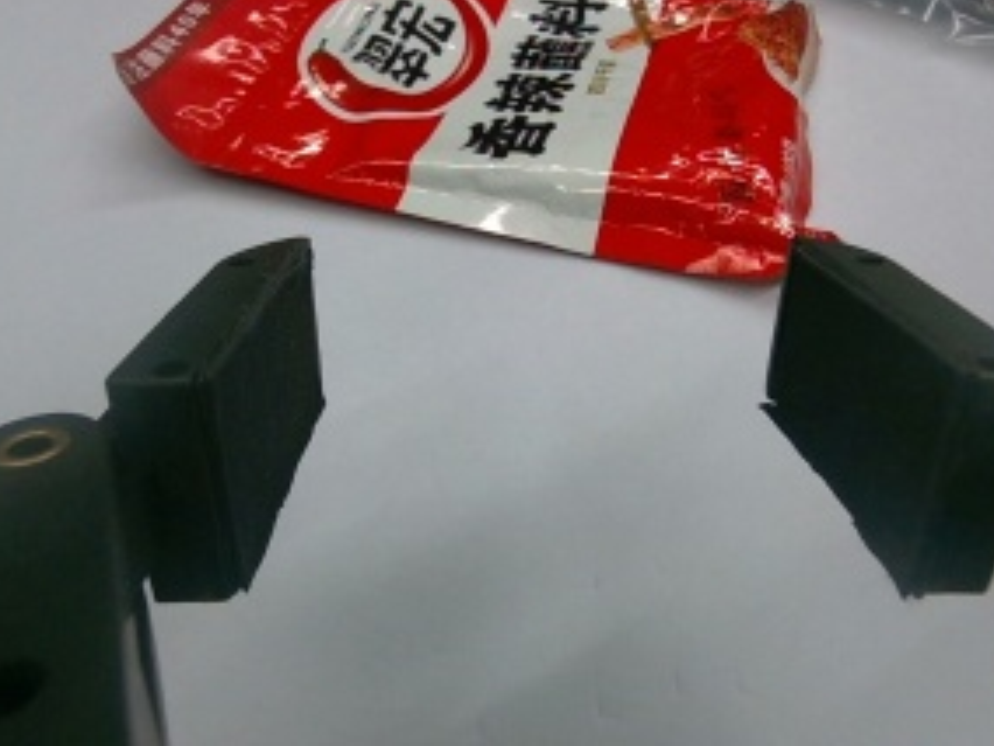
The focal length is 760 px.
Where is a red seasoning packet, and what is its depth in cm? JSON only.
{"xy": [393, 71], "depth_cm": 26.1}
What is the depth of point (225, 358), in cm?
7.6
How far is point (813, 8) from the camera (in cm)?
30.7
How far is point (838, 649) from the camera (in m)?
0.15
